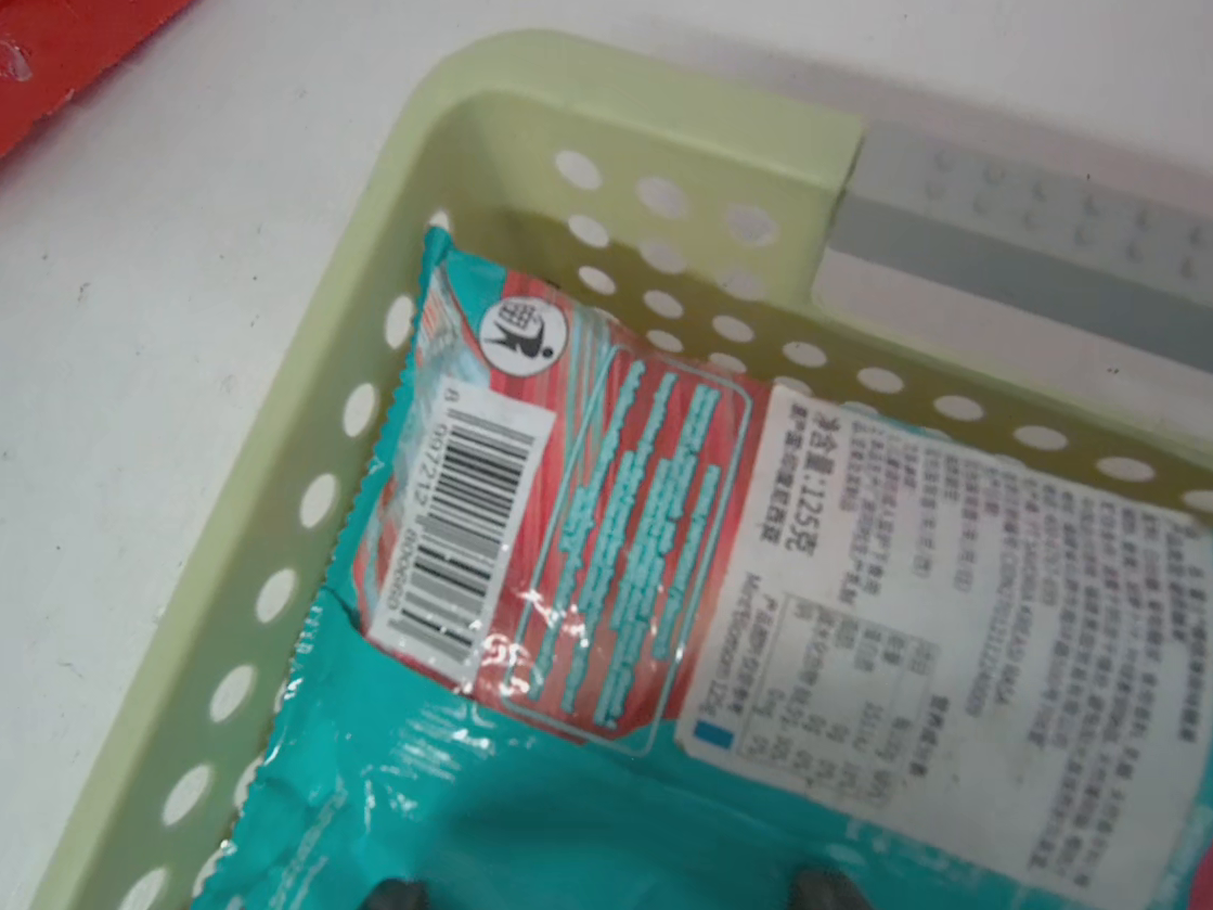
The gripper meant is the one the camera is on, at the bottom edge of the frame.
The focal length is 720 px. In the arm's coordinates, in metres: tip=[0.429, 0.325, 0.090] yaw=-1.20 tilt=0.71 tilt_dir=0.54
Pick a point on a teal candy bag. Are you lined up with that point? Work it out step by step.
Teal candy bag: pixel (708, 635)
Going straight down, the gripper lands at: (598, 905)
Gap right in the picture ≈ 0.016 m
Gap up in the picture ≈ 0.032 m
Picture right, in the arm's axes = (cos(yaw), sin(yaw)) = (cos(-1.20), sin(-1.20)) = (0.362, -0.932)
Picture up, in the arm's axes = (-sin(yaw), cos(yaw)) = (0.932, 0.362)
Move = gap right × picture right + gap up × picture up = 0.016 × (0.362, -0.932) + 0.032 × (0.932, 0.362) = (0.036, -0.003) m
Goal = tip + move = (0.429, 0.325) + (0.036, -0.003) = (0.465, 0.322) m
Distance to move = √(0.036² + (-0.003)²) = 0.036 m
Lined up (within 0.02 m)? 0.036 ≥ 0.02, so no
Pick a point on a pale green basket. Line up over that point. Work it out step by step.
Pale green basket: pixel (534, 138)
Going straight down, the gripper lands at: (598, 905)
Gap right in the picture ≈ -0.008 m
Gap up in the picture ≈ 0.101 m
Picture right, in the arm's axes = (cos(yaw), sin(yaw)) = (cos(-1.20), sin(-1.20)) = (0.362, -0.932)
Picture up, in the arm's axes = (-sin(yaw), cos(yaw)) = (0.932, 0.362)
Move = gap right × picture right + gap up × picture up = -0.008 × (0.362, -0.932) + 0.101 × (0.932, 0.362) = (0.091, 0.044) m
Goal = tip + move = (0.429, 0.325) + (0.091, 0.044) = (0.520, 0.369) m
Distance to move = √(0.091² + 0.044²) = 0.101 m
Lined up before the move (within 0.02 m)? 0.101 ≥ 0.02, so no
